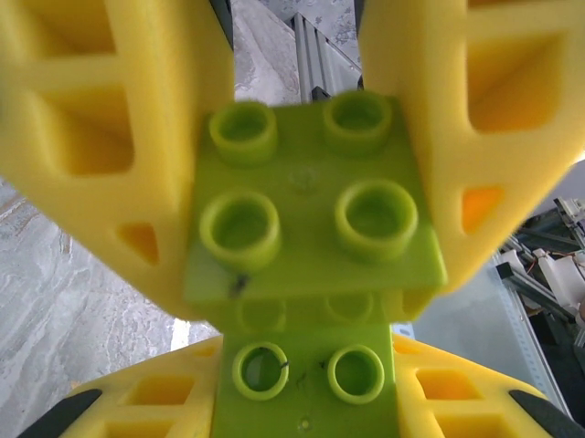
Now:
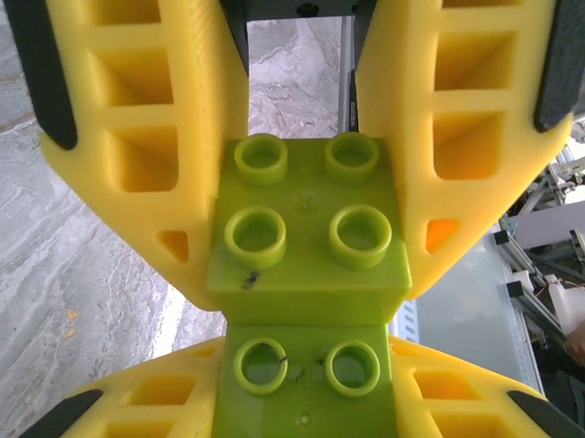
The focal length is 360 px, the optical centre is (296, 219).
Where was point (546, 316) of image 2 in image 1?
[539, 291]
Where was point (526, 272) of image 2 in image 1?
[513, 251]
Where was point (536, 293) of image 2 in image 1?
[527, 269]
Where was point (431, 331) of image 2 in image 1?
[427, 329]
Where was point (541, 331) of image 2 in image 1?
[538, 305]
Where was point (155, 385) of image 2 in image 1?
on the gripper
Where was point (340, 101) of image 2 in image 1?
hidden
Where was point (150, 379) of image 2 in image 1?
on the gripper
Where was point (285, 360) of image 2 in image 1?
moved
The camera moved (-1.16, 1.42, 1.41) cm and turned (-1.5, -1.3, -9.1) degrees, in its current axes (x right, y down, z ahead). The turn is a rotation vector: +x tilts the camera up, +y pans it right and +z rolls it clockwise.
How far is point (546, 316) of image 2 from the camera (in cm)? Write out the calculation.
Same point in image 1: (539, 291)
Lens distortion: small
With the camera's turn undone = (539, 291) rotated by (1.5, 1.3, 9.1) degrees = (536, 321)
Parallax in x = 536 - 546 = -10 px
Pixels from centre = 536 - 296 = 240 px
Depth = (focal length * move right - pixels from centre * move ahead) / parallax = (360 * (-1.16) - 240 * 1.41) / (-10) = (-417.6 - 338.4) / (-10) = -756 / (-10) = 75.6 cm
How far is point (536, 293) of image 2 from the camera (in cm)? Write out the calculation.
Same point in image 1: (527, 269)
Lens distortion: small
With the camera's turn undone = (527, 269) rotated by (1.5, 1.3, 9.1) degrees = (527, 297)
Parallax in x = 527 - 536 = -9 px, too small to triangulate
Estimated depth ~ 85.2 cm
